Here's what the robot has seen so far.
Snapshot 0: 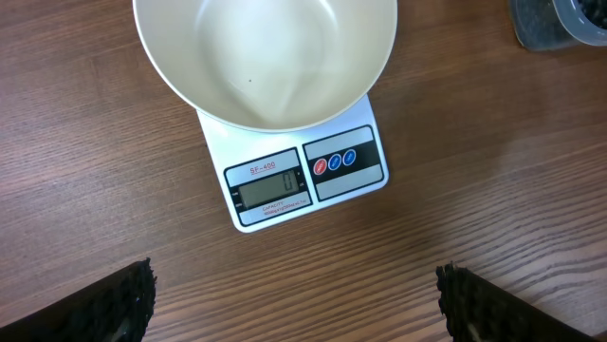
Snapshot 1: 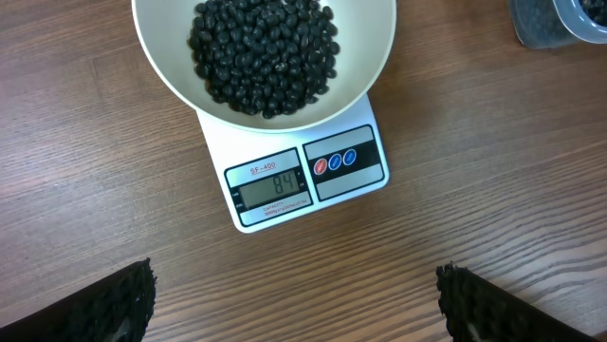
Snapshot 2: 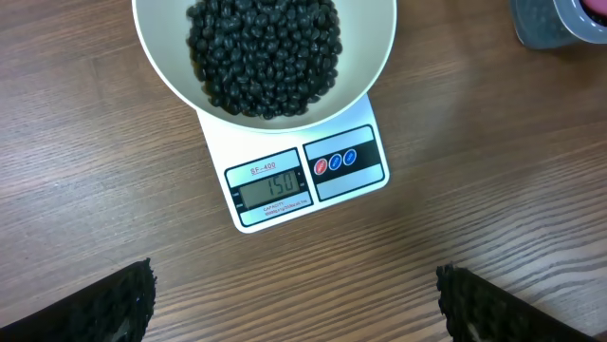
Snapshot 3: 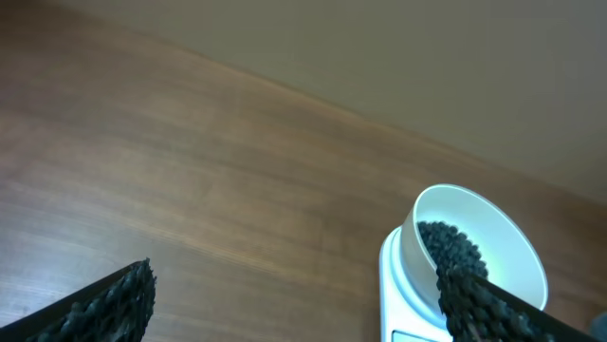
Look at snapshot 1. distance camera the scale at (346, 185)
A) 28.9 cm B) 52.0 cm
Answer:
A
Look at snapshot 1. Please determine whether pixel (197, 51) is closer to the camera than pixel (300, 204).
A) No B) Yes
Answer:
B
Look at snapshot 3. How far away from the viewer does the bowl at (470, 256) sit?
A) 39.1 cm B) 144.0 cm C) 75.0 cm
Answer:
A
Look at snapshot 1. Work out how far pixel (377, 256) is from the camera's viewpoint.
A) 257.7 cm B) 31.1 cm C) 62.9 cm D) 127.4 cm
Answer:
B
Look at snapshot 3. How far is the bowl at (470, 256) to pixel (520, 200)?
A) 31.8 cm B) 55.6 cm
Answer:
A
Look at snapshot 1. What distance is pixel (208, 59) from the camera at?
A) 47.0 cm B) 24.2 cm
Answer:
B
